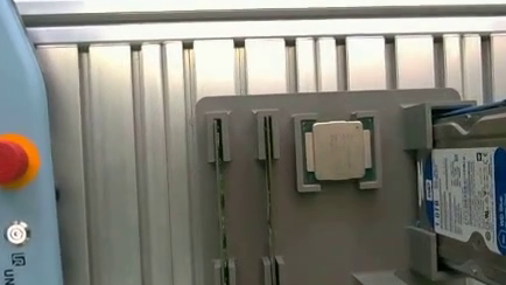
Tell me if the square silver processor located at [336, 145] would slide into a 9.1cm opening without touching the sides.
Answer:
Yes.
